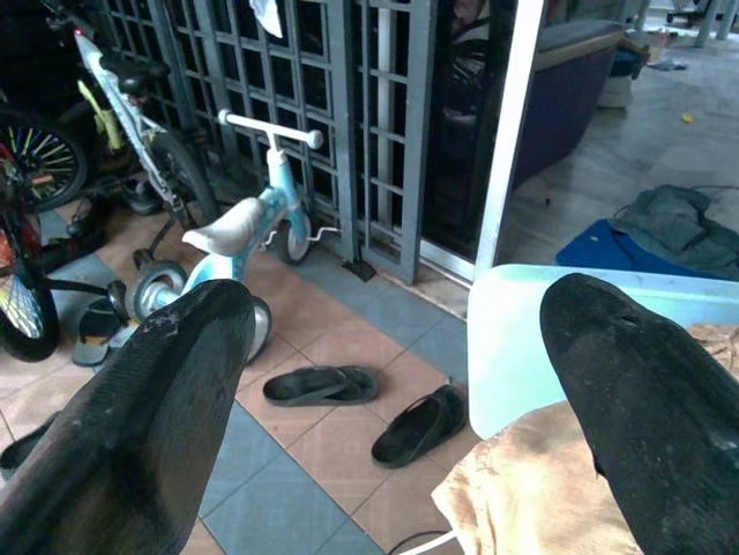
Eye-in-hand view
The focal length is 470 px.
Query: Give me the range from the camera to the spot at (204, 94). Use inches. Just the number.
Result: 59.3
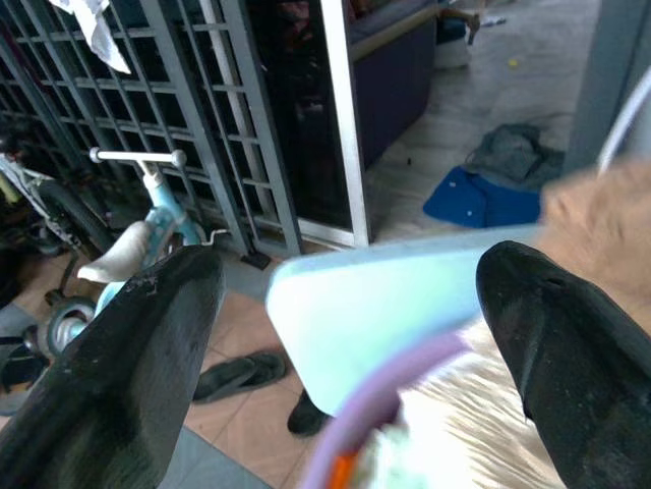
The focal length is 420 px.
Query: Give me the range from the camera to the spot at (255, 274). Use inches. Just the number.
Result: 48.9
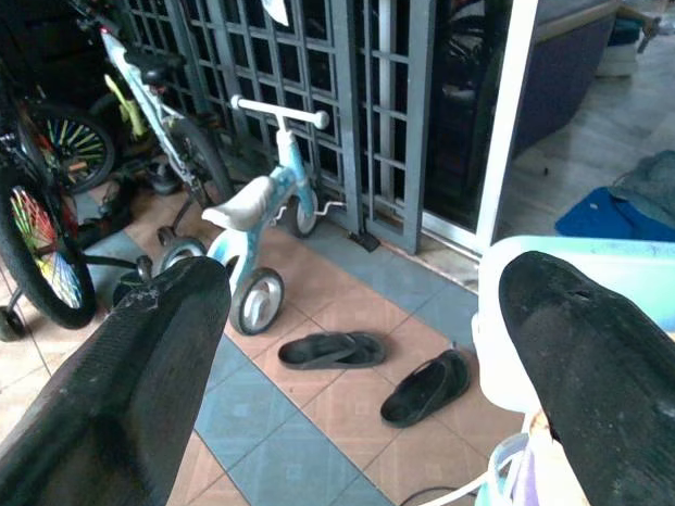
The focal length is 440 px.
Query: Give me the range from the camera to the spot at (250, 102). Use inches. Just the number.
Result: 46.5
